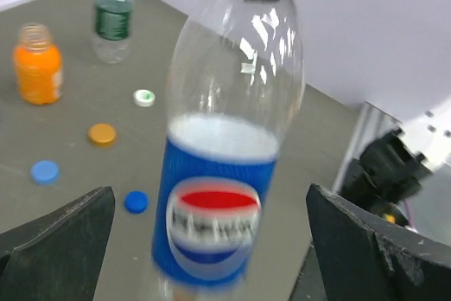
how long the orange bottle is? Approximately 0.118 m
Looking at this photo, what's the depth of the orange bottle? Approximately 0.471 m
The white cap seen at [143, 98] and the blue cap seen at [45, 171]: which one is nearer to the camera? The blue cap
